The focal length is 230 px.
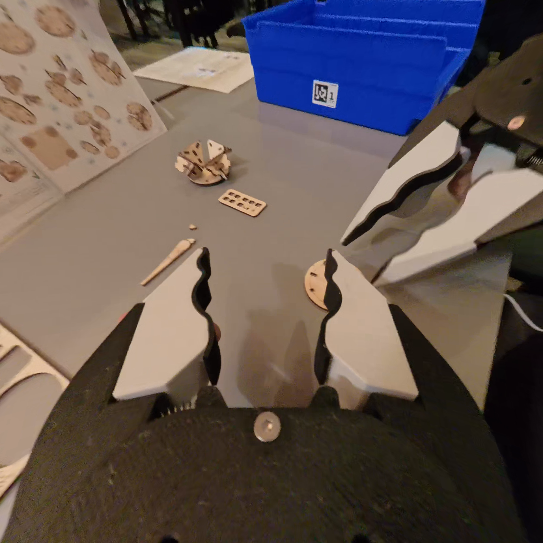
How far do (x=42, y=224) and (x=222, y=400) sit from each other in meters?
0.33

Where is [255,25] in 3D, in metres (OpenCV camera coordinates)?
(-0.025, -0.376, 0.347)

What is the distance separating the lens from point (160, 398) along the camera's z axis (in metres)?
0.06

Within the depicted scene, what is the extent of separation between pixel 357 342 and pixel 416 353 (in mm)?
17

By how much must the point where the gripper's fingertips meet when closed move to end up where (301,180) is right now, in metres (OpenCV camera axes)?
(0.037, -0.098, 0.129)

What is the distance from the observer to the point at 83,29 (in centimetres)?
27.4

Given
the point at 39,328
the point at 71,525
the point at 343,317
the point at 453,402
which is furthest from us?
the point at 39,328

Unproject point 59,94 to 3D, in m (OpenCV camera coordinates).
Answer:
(-0.248, -0.207, 0.267)

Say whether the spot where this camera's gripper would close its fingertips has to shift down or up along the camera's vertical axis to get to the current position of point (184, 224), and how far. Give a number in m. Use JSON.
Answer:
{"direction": "up", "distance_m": 0.037}

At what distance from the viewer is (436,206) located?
24.6cm

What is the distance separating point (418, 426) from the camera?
54 mm

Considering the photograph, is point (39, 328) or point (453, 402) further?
point (39, 328)

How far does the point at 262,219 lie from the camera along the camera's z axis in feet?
0.81

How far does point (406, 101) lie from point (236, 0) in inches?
102.40

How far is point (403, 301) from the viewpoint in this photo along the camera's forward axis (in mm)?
188

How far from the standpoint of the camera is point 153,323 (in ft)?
0.26

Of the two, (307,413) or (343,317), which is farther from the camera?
(343,317)

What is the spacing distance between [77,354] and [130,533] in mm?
188

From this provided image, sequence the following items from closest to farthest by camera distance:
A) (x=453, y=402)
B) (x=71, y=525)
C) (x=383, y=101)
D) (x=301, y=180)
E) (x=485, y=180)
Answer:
(x=71, y=525) → (x=453, y=402) → (x=485, y=180) → (x=301, y=180) → (x=383, y=101)

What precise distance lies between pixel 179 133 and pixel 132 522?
1.431 ft

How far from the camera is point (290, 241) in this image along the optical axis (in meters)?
0.23

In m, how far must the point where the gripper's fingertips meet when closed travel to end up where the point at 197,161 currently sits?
0.21

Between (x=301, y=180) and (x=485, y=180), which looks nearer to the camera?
(x=485, y=180)

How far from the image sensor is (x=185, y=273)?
0.351ft

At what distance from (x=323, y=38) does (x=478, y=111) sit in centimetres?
26.0

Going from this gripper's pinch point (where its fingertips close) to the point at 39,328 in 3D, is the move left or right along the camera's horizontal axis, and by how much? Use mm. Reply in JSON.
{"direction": "left", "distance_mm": 192}

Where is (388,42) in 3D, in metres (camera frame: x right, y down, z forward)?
(0.133, -0.260, 0.259)
